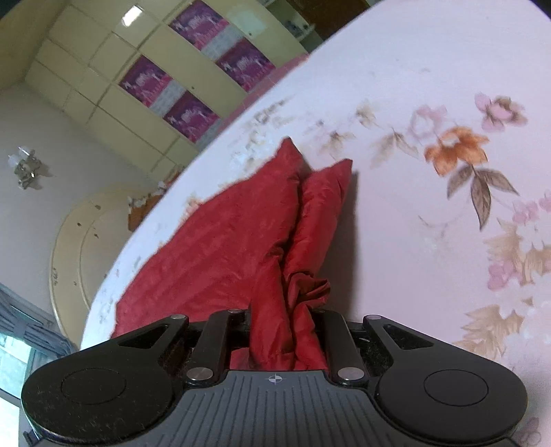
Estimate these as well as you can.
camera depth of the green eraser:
Green eraser not found
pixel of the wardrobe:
179,89
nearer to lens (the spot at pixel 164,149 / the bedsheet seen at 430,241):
The bedsheet seen at 430,241
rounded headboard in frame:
Yes
